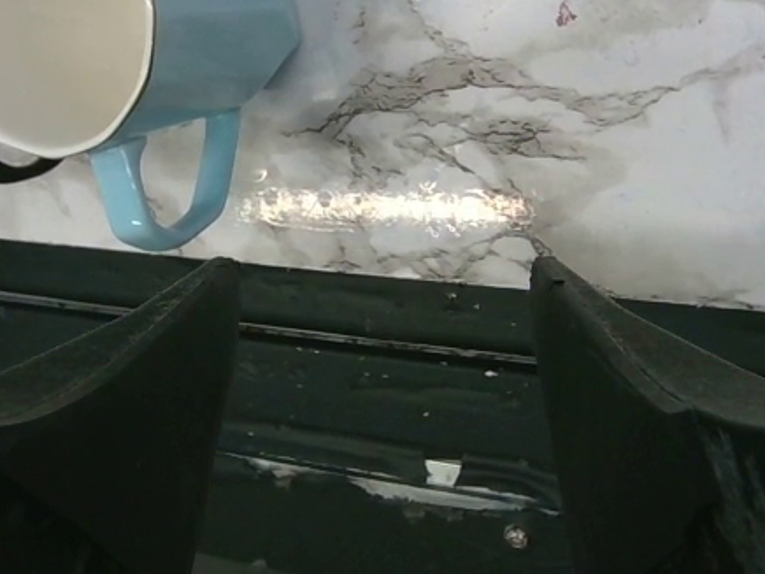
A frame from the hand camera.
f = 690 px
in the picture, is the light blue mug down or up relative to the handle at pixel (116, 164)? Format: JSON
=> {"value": "up"}
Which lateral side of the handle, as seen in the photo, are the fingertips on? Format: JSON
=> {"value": "right"}
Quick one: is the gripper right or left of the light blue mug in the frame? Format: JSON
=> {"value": "right"}
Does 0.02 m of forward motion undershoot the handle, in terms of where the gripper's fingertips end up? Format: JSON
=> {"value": true}
